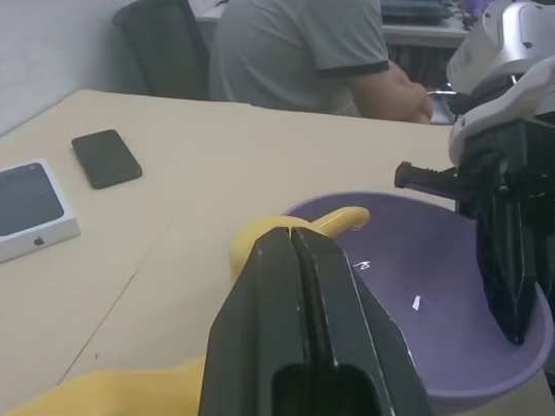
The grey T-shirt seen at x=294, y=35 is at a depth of 84.8 cm.
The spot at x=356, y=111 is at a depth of 89.4 cm.
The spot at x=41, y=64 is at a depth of 71.8 cm.
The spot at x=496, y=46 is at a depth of 22.1 cm.
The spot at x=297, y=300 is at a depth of 6.7 cm.
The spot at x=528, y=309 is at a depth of 19.5 cm.
